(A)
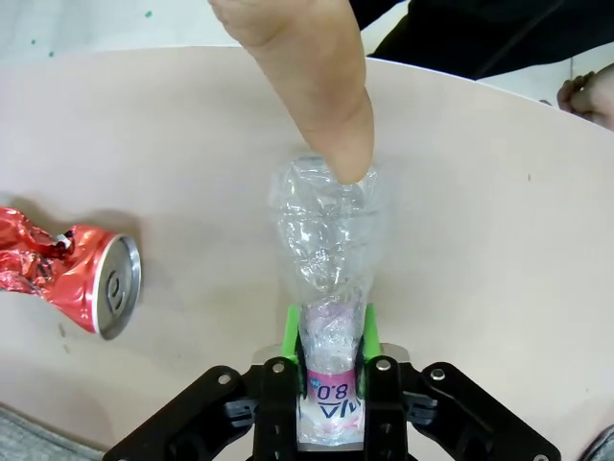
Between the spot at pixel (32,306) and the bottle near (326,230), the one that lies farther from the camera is the spot at pixel (32,306).
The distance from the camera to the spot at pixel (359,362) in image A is 12.4 centimeters.
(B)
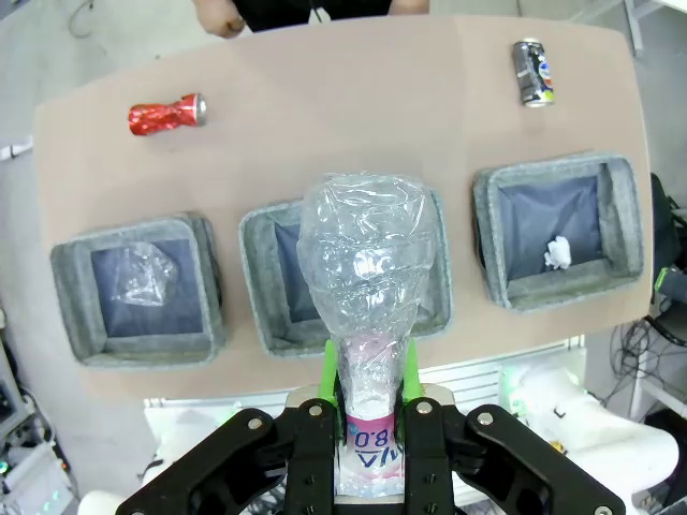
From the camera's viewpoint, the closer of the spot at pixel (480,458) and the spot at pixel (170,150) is the spot at pixel (480,458).
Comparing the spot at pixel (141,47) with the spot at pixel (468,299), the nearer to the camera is the spot at pixel (468,299).
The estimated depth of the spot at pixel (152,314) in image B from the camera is 61.3 centimeters.
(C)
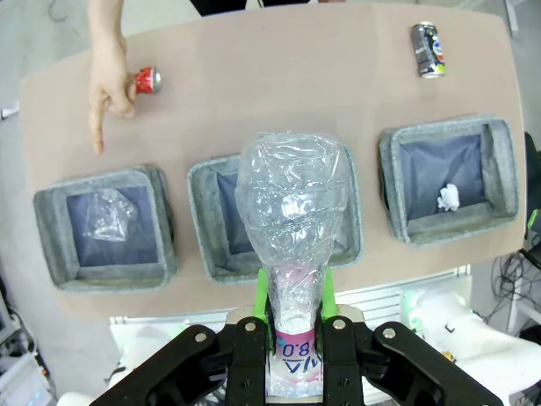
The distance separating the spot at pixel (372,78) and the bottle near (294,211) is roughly 56.2 centimeters.
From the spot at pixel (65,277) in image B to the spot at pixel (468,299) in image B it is 69.3 centimeters.
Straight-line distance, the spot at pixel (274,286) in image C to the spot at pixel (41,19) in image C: 217.3 centimeters.
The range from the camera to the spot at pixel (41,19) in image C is 133.3 centimeters.
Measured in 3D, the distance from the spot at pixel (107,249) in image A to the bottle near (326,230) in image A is 9.8 centimeters.
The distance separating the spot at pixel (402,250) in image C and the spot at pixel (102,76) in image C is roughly 64.2 centimeters.
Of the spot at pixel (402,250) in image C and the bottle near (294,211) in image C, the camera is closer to the bottle near (294,211) in image C.
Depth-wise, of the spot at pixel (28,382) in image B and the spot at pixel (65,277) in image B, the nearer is the spot at pixel (65,277) in image B.
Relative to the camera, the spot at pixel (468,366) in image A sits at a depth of 19.5 centimeters.
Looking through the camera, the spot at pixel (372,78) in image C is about 57.4 centimeters away.
